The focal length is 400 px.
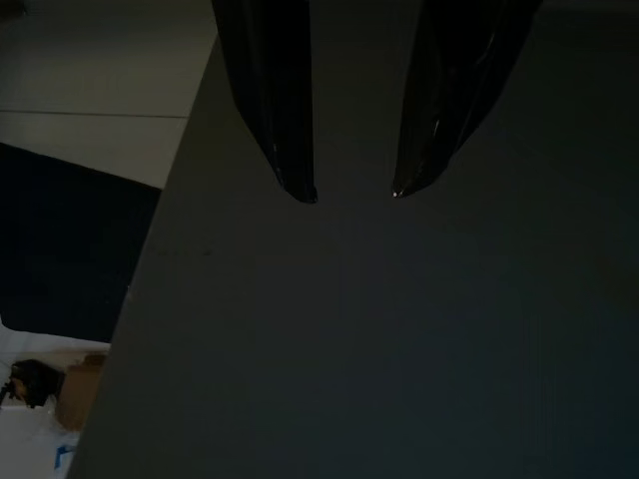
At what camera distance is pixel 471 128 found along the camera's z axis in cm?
7.9

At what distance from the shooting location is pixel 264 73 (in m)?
0.068

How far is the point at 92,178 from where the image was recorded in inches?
38.16

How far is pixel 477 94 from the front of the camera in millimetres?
70

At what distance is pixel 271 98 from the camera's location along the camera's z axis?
71 mm
